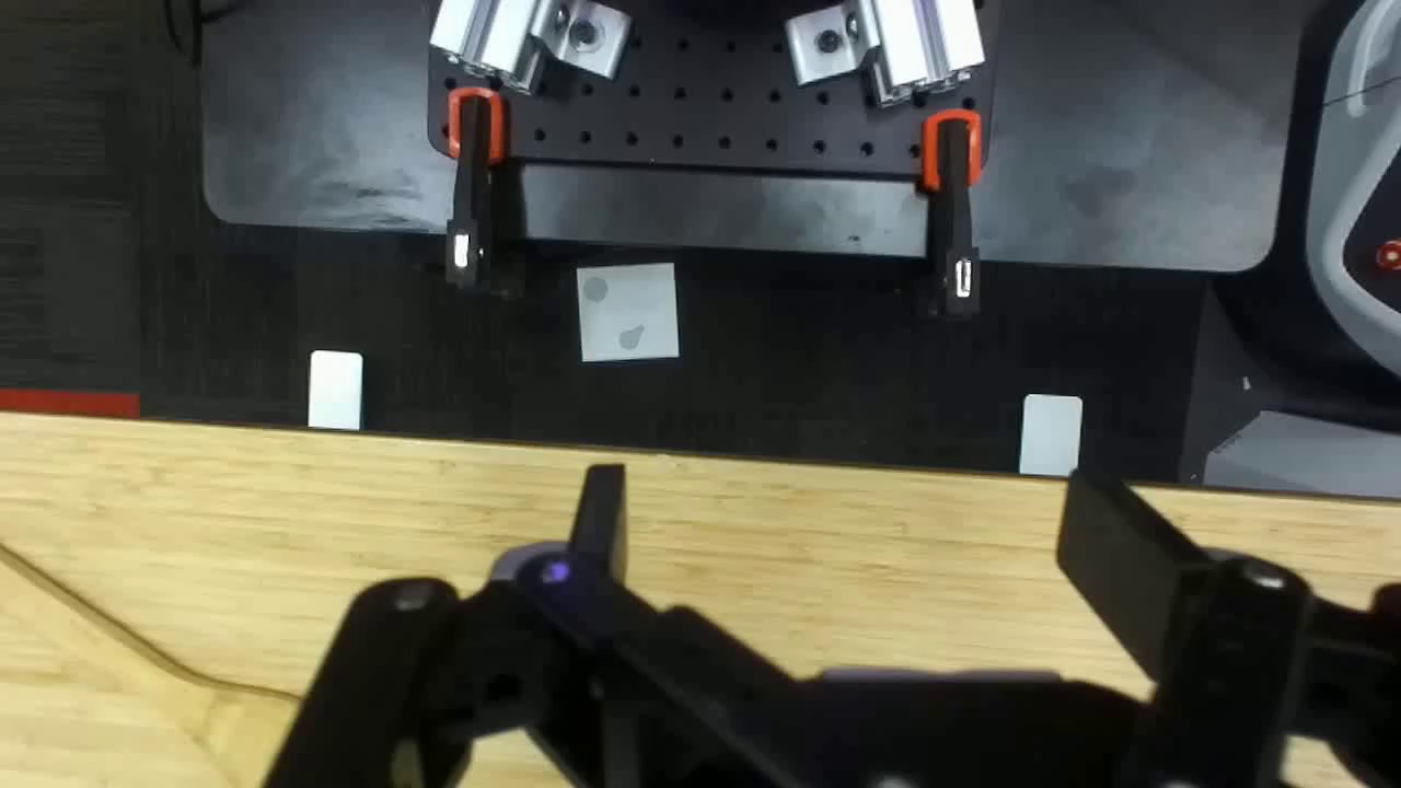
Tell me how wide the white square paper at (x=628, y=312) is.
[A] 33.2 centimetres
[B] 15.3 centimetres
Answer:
B
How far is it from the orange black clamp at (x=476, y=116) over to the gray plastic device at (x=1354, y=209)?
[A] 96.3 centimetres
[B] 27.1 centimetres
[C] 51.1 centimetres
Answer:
A
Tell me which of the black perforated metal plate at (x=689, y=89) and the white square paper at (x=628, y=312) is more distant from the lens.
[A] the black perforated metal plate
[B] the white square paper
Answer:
B
